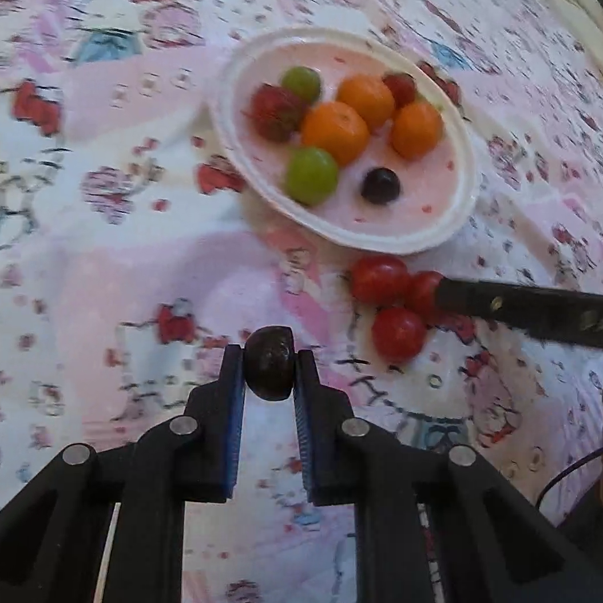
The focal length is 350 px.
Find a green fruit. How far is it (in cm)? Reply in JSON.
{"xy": [310, 180], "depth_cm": 19.0}
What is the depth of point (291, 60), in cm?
23.8
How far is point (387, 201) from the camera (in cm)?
21.8
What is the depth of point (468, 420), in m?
0.169
